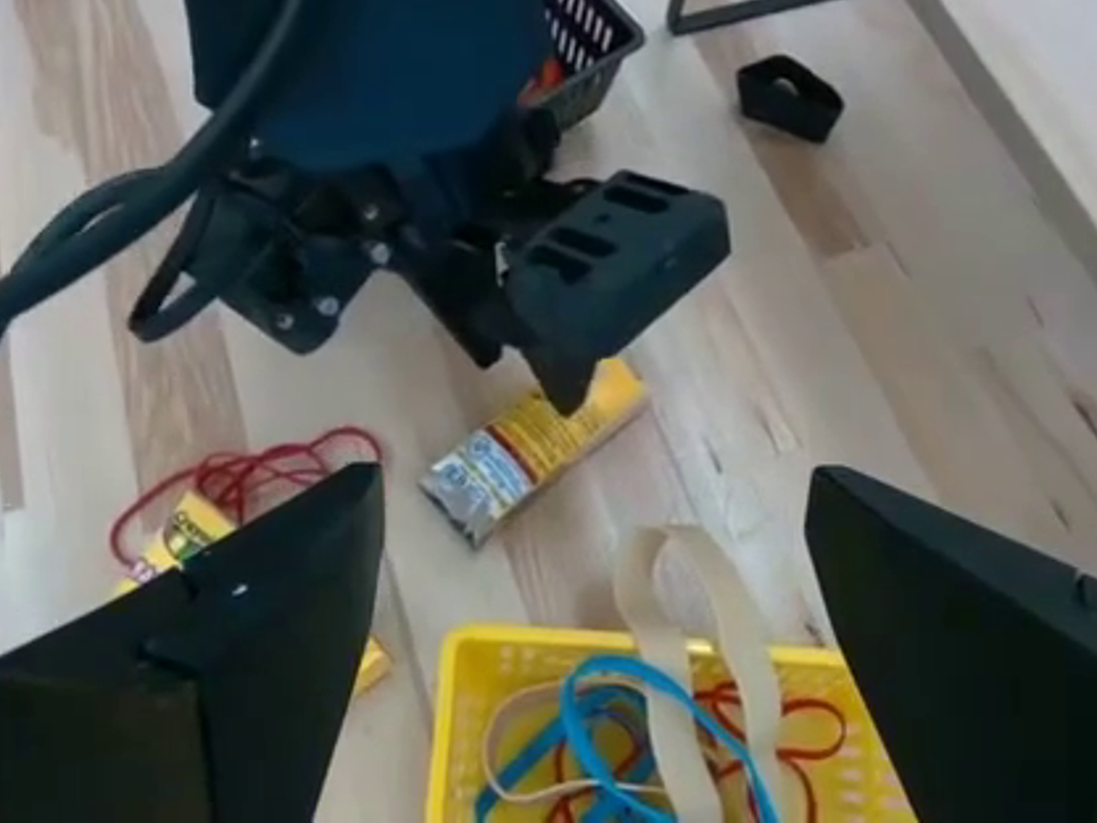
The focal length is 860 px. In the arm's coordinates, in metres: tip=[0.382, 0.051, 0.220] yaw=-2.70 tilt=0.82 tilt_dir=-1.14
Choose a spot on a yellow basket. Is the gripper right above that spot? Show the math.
Yellow basket: at (502, 660)
Spot straight below the gripper: (543, 663)
Error right in the image ≈ -0.014 m
Error up in the image ≈ 0.001 m
Image right, in the arm's axes = (cos(yaw), sin(yaw)) = (cos(-2.70), sin(-2.70)) = (-0.904, -0.427)
Image up, in the arm's axes = (-sin(yaw), cos(yaw)) = (0.427, -0.904)
Move = error right × image right + error up × image up = -0.014 × (-0.904, -0.427) + 0.001 × (0.427, -0.904) = (0.013, 0.005) m
New position = tip + move = (0.382, 0.051) + (0.013, 0.005) = (0.395, 0.056) m
Length of the move = √(0.013² + 0.005²) = 0.014 m
Lined up (within 0.02 m)? 0.014 < 0.02, so yes
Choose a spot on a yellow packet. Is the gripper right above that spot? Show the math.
Yellow packet: at (531, 441)
Spot straight below the gripper: (543, 663)
Error right in the image ≈ -0.004 m
Error up in the image ≈ 0.084 m
Image right, in the arm's axes = (cos(yaw), sin(yaw)) = (cos(-2.70), sin(-2.70)) = (-0.904, -0.427)
Image up, in the arm's axes = (-sin(yaw), cos(yaw)) = (0.427, -0.904)
Move = error right × image right + error up × image up = -0.004 × (-0.904, -0.427) + 0.084 × (0.427, -0.904) = (0.039, -0.074) m
New position = tip + move = (0.382, 0.051) + (0.039, -0.074) = (0.421, -0.023) m
Length of the move = √(0.039² + (-0.074)²) = 0.084 m
Lined up (within 0.02 m)? 0.084 ≥ 0.02, so no
